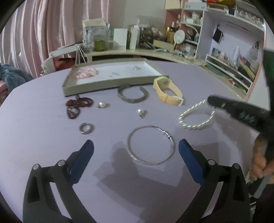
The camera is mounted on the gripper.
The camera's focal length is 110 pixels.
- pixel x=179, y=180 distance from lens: 11.2 cm
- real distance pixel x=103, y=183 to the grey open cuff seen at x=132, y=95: 19.0 cm
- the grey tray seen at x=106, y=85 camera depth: 24.4 cm
